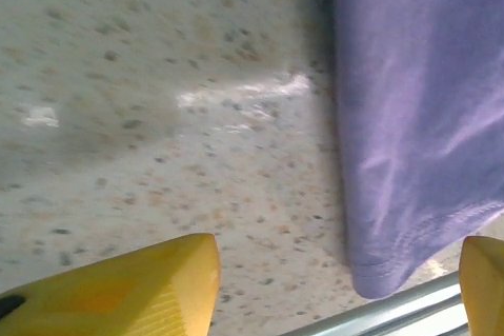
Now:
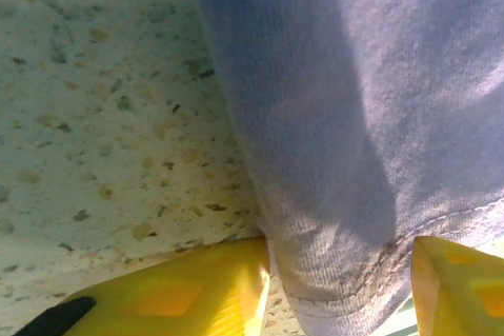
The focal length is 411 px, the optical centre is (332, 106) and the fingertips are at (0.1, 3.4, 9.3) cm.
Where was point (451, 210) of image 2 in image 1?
[435, 217]
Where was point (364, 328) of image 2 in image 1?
[393, 285]
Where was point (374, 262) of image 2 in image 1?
[397, 244]
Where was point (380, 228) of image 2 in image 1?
[399, 225]
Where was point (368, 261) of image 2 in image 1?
[394, 243]
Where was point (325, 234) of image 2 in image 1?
[376, 224]
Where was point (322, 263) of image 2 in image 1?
[375, 240]
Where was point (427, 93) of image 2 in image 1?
[419, 154]
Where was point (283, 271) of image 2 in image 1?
[353, 248]
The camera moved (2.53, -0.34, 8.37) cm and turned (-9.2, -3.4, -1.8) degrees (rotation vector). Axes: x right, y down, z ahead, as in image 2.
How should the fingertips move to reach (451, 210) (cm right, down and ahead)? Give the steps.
In image 1: (435, 217)
Lens distortion: small
With the camera's turn undone = (435, 217) rotated by (9.2, 3.4, 1.8) degrees = (455, 153)
Disparity in y = 153 - 210 = -57 px
Pixels from centre = 153 - 106 = 47 px
Depth = (focal length × move down - pixels from centre × move ahead) / disparity = (411 × (-0.34) - 47 × 8.37) / (-57) = (-139.74 - 393.39) / (-57) = -533.13 / (-57) = 9.4 cm
Right of the camera = (x - centre x) × depth / focal length = (451 - 332) × 9.4 / 411 = 2.7 cm
Down from the camera = (y - centre y) × depth / focal length = (210 - 106) × 9.4 / 411 = 2.4 cm
From the fingertips = (right, down, depth) - fingertips = (2.7, 2.4, 9.4) - (0.1, 3.4, 9.3) = (2.6, -1.0, 0.1) cm
Is that point where the fingertips would close? maybe
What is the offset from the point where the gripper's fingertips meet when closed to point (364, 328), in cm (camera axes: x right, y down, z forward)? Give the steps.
In image 1: (393, 285)
Lens distortion: small
With the camera's turn undone = (393, 285) rotated by (9.2, 3.4, 1.8) degrees = (410, 214)
Disparity in y = 214 - 328 = -114 px
Pixels from centre = 214 - 106 = 108 px
Depth = (focal length × move down - pixels from centre × move ahead) / disparity = (411 × (-0.34) - 108 × 8.37) / (-114) = (-139.74 - 903.96) / (-114) = -1043.7 / (-114) = 9.2 cm
Right of the camera = (x - centre x) × depth / focal length = (364 - 332) × 9.2 / 411 = 0.7 cm
Down from the camera = (y - centre y) × depth / focal length = (328 - 106) × 9.2 / 411 = 5.0 cm
From the fingertips = (right, down, depth) - fingertips = (0.7, 5.0, 9.2) - (0.1, 3.4, 9.3) = (0.6, 1.6, -0.1) cm
Is that point where the fingertips would close? maybe
